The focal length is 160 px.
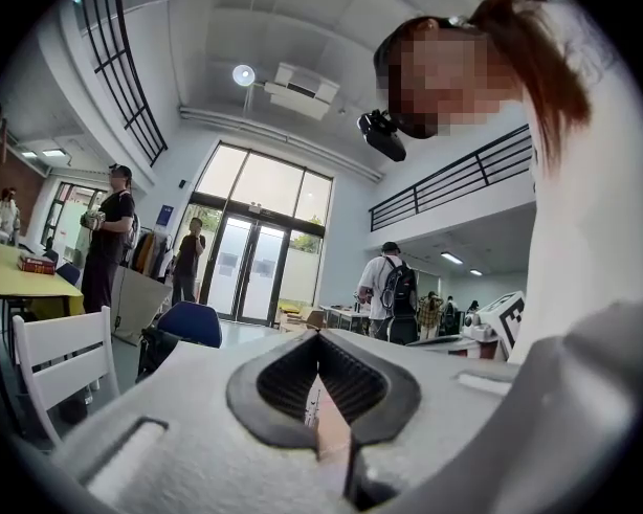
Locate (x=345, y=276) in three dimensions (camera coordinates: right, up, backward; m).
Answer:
(0.615, -0.521, -4.084)

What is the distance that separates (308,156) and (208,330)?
4.696 m

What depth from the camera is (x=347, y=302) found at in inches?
157.66

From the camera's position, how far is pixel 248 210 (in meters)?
3.577

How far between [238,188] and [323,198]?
2.367 m

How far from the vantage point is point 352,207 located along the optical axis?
449.0 cm

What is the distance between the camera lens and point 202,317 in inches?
35.02

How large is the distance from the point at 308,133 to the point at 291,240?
3186mm

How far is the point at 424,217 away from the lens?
2.872m

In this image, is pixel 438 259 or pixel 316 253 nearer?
pixel 316 253

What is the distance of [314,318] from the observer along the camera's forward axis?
2.928 metres

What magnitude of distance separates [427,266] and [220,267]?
6.812 meters

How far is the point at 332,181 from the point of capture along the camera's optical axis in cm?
456.5

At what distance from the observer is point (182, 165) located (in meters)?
2.715

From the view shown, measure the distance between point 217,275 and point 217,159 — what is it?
313.9 cm

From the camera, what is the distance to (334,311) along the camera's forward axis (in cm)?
285.5

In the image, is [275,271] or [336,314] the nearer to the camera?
[336,314]

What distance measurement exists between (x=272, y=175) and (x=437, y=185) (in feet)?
13.535

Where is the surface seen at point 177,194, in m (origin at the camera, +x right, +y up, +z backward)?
(-3.233, 1.401, -2.652)

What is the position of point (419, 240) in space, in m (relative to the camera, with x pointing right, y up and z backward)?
(2.424, 0.406, -3.550)
